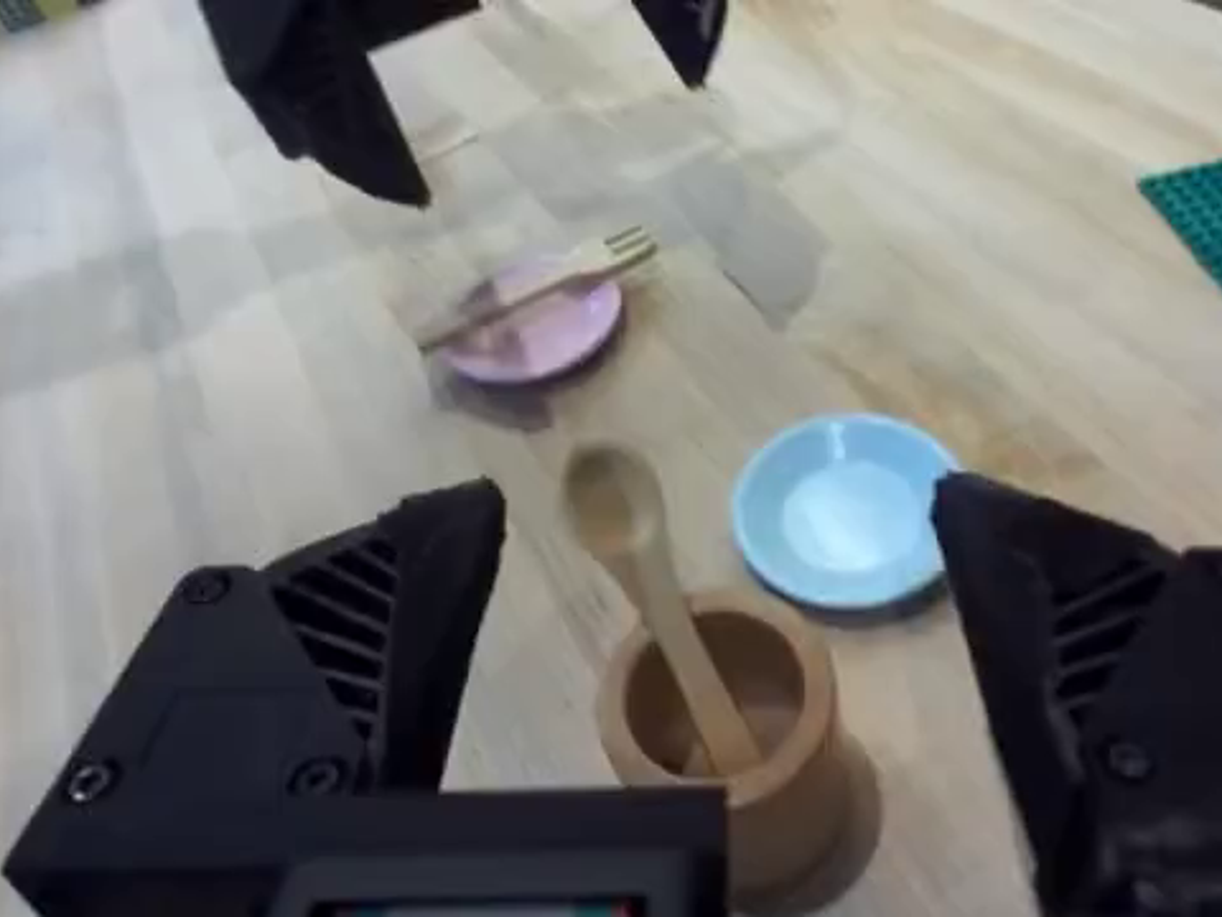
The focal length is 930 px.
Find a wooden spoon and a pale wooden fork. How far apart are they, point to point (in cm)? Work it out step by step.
Wooden spoon: pixel (614, 495), depth ≈ 23.0 cm
Pale wooden fork: pixel (614, 253), depth ≈ 41.5 cm
Offset across the image ≈ 10.0 cm
Depth offset = 41.5 - 23.0 = 18.5 cm
Straight-line distance = sqrt(offset across the image^2 + depth offset^2) = sqrt(10.0^2 + 18.5^2) = 21.0 cm
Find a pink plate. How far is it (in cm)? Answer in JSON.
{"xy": [518, 352], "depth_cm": 39.7}
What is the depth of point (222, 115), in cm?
61.7
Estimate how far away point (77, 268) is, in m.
0.517
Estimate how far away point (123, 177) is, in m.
0.584
